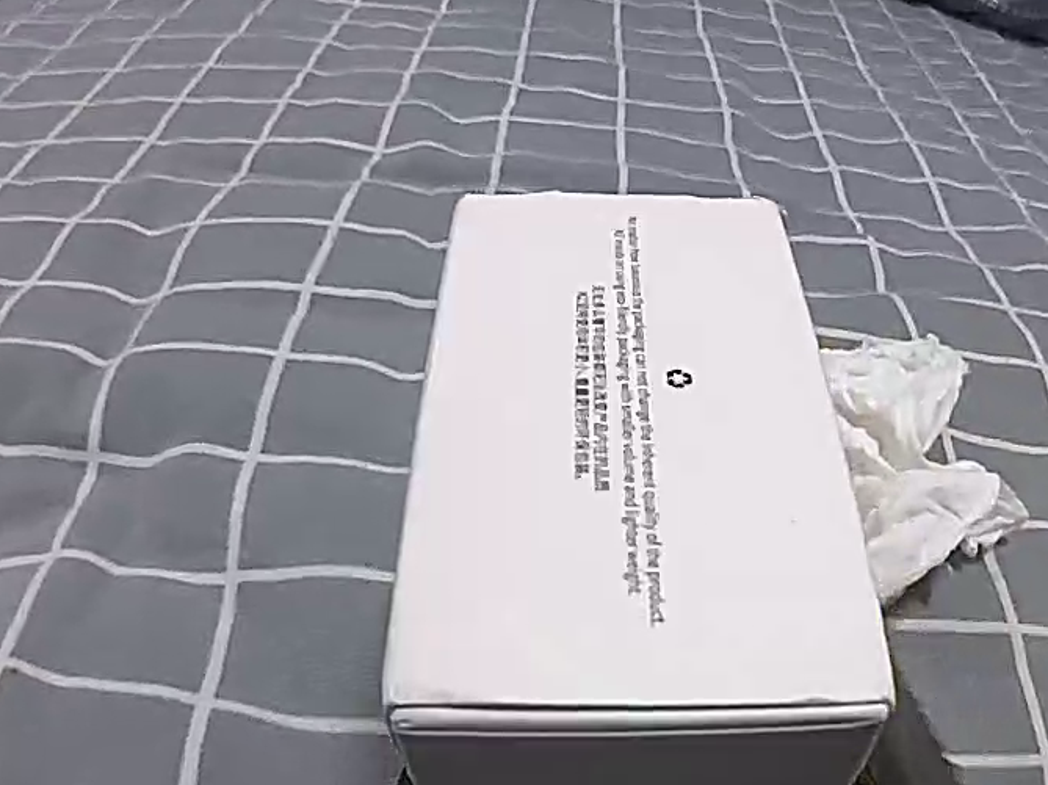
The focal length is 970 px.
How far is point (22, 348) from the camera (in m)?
0.245
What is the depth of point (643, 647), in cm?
7.4
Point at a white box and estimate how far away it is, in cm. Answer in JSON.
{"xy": [632, 647], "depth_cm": 7.4}
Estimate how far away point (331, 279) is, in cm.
28.9
